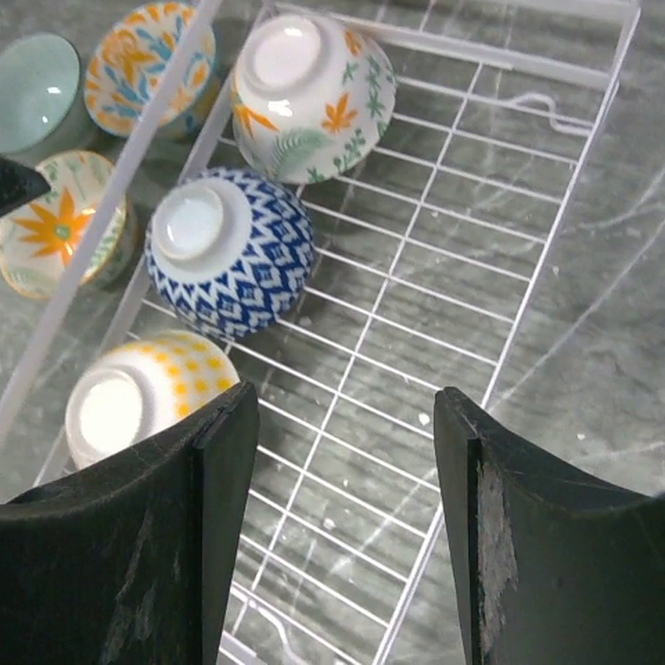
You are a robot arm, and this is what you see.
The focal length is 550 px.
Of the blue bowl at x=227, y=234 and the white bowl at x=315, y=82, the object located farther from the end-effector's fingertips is the white bowl.
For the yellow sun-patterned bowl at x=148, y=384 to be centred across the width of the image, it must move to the right.
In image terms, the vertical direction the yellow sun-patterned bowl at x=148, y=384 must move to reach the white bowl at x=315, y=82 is up.
